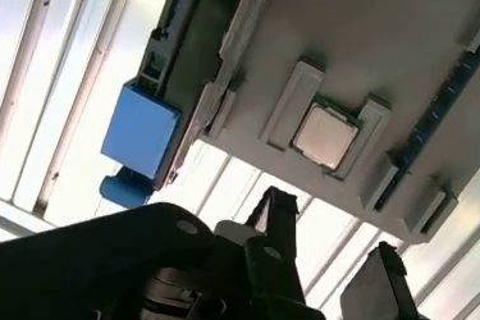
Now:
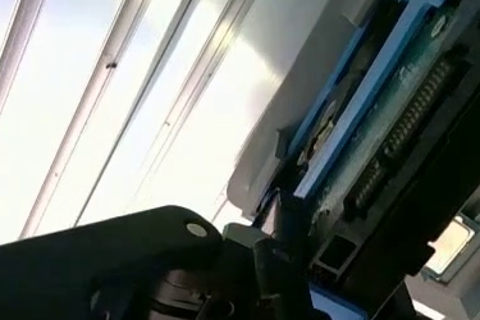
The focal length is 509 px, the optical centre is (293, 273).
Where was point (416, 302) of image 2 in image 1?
[326, 204]
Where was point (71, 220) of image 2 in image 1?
[26, 144]
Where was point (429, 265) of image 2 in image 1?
[324, 162]
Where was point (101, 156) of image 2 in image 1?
[46, 84]
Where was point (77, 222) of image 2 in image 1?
[32, 144]
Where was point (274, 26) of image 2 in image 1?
out of view
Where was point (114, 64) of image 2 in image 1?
[48, 2]
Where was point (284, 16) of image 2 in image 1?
out of view
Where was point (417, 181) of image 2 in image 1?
[192, 5]
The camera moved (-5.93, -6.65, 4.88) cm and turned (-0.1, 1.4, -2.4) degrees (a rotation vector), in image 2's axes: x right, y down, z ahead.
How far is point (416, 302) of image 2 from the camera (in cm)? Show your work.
Same point in image 1: (326, 204)
Lens distortion: small
Corrected for the turn = (326, 204) rotated by (0.1, -1.4, 2.4) degrees = (316, 204)
Shift in x = 316 − 416 = -100 px
Pixels from centre = 316 − 293 = 23 px
Depth = (focal length × move right − pixels from centre × move ahead) / shift = (509 × (-5.93) − 23 × 4.88) / (-100) = (-3018.37 − 112.24) / (-100) = -3130.61 / (-100) = 31.3 cm
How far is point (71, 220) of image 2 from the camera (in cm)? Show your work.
Same point in image 1: (26, 144)
Lens distortion: small
Corrected for the turn = (26, 144) rotated by (0.1, -1.4, 2.4) degrees = (16, 130)
Shift in y = 130 − 220 = -90 px
Pixels from centre = 130 − 273 = -143 px
Depth = (focal length × move down − pixels from centre × move ahead) / shift = (509 × (-6.65) − (-143) × 4.88) / (-90) = (-3384.85 − (-697.84)) / (-90) = -2687.01 / (-90) = 29.9 cm
